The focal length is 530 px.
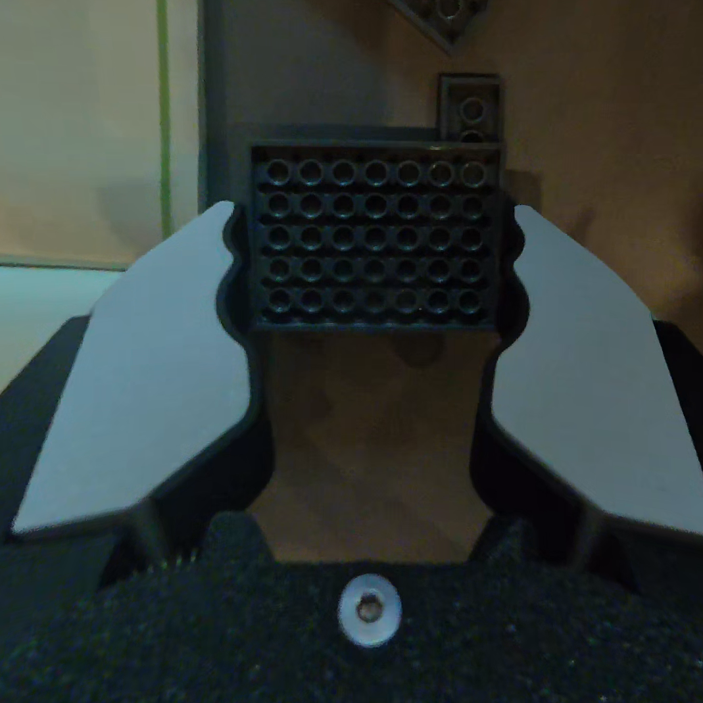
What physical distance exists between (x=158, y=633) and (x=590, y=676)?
0.04 metres

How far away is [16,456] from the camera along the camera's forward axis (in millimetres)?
72

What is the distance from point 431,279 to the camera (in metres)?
0.13

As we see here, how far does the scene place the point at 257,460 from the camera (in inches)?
3.16

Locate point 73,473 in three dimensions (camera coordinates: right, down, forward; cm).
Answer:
(-3.3, 1.3, 7.0)

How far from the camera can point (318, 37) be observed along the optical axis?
0.395 feet

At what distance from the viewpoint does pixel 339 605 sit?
0.06 m

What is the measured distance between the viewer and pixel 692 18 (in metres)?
0.11

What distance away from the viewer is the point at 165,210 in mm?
139

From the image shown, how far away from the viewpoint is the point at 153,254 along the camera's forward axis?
4.10 inches

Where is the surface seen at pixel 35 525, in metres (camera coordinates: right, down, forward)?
(-0.035, 0.018, 0.066)

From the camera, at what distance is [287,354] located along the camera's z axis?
0.524 ft

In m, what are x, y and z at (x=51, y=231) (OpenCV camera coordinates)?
(-0.081, -0.034, 0.143)
